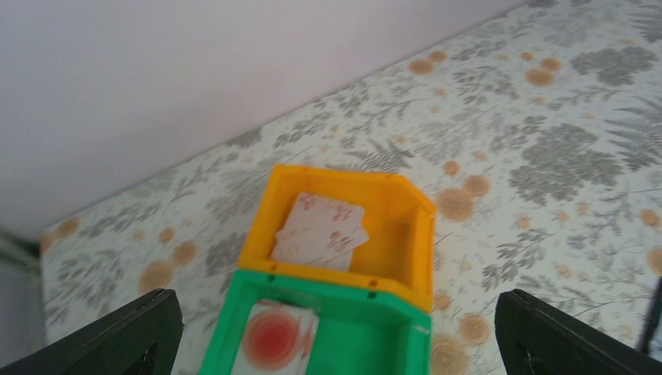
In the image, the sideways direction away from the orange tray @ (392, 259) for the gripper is left.
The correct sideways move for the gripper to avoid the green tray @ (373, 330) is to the left.
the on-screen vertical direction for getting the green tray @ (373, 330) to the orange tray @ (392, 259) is up
